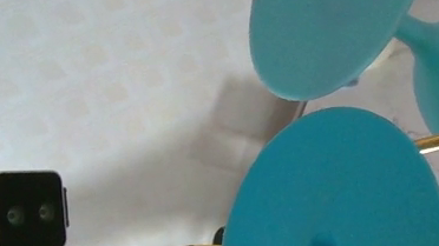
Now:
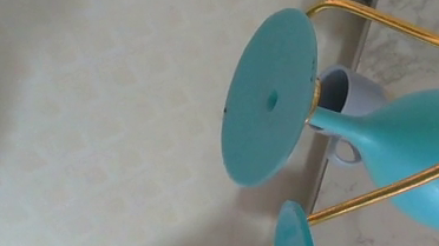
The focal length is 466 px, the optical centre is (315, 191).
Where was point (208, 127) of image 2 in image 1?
[186, 29]
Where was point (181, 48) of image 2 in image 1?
out of view
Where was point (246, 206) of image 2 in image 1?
[220, 123]
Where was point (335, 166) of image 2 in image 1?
hidden
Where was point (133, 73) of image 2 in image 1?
out of view
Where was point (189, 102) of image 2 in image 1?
out of view
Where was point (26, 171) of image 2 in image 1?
out of view
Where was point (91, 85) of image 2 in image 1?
out of view
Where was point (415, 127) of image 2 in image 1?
out of view
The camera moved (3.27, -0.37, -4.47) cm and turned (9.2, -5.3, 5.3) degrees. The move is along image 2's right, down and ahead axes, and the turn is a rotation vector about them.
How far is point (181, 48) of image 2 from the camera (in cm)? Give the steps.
In image 1: out of view, so can't triangulate
Estimated depth: about 63.7 cm
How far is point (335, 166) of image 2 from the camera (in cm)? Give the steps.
In image 1: hidden, so can't triangulate
Estimated depth: about 70.1 cm
